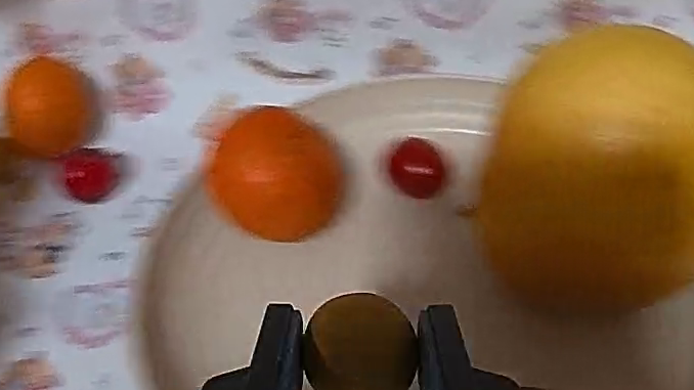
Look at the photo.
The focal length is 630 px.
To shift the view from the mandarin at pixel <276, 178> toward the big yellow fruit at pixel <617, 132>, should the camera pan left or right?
right
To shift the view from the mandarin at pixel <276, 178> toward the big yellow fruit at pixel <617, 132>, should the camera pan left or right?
right
